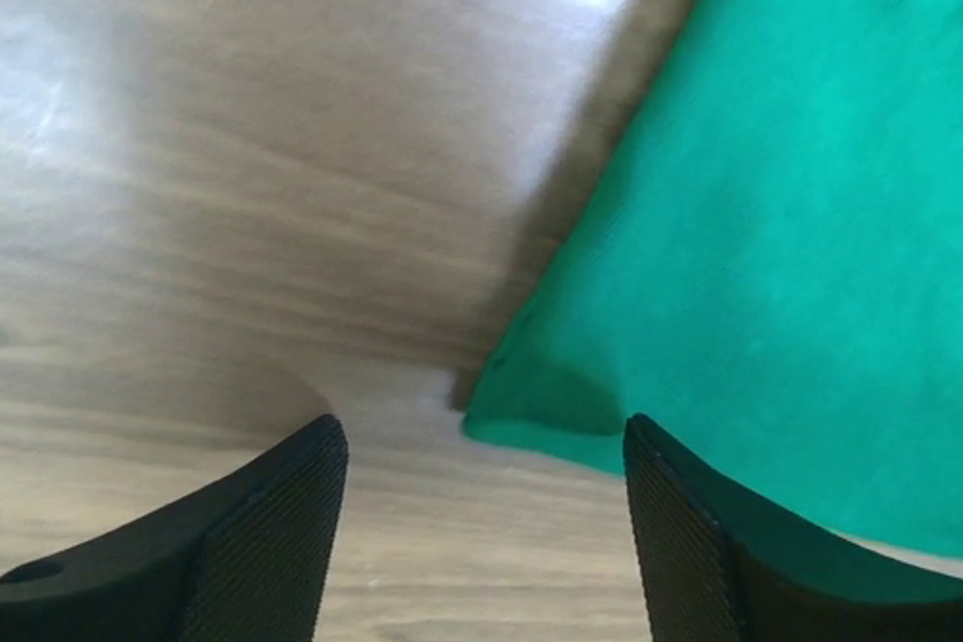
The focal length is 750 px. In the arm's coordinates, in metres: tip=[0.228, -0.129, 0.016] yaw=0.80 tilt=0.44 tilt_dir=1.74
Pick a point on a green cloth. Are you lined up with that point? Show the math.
Green cloth: at (836, 261)
Going straight down, the gripper lands at: (474, 401)
Gap right in the image ≈ 0.077 m
Gap up in the image ≈ 0.024 m
Image right, in the arm's axes = (cos(yaw), sin(yaw)) = (cos(0.80), sin(0.80)) = (0.697, 0.717)
Image up, in the arm's axes = (-sin(yaw), cos(yaw)) = (-0.717, 0.697)
Move = gap right × image right + gap up × image up = 0.077 × (0.697, 0.717) + 0.024 × (-0.717, 0.697) = (0.036, 0.072) m
Goal = tip + move = (0.228, -0.129) + (0.036, 0.072) = (0.264, -0.057) m
Distance to move = √(0.036² + 0.072²) = 0.080 m
Lined up (within 0.02 m)? 0.080 ≥ 0.02, so no
